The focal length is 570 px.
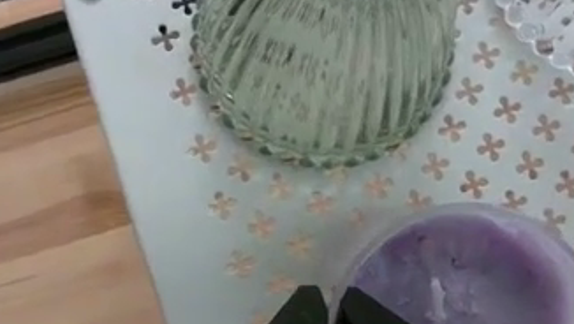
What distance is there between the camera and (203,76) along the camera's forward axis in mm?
147

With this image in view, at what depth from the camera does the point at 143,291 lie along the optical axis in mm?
293

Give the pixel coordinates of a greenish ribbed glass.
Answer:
[321,30]

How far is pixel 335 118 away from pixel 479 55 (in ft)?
0.171

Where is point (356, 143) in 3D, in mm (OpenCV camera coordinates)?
(17, -4, 142)

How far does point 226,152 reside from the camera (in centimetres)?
15.0

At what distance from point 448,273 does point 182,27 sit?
0.303ft

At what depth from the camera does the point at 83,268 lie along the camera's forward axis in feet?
0.967

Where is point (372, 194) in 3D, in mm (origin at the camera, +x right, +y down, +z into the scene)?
(22, 9, 150)

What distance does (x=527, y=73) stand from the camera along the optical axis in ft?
0.519

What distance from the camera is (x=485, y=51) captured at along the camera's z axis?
159 millimetres

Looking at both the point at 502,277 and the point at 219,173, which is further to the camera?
the point at 219,173

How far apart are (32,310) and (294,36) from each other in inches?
9.48

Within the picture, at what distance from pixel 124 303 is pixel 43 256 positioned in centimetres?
5.0

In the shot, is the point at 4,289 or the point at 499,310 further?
the point at 4,289

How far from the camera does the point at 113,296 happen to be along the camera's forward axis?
292 millimetres

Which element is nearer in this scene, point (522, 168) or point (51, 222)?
point (522, 168)

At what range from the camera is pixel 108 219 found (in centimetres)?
30.0

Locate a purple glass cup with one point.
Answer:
[479,309]
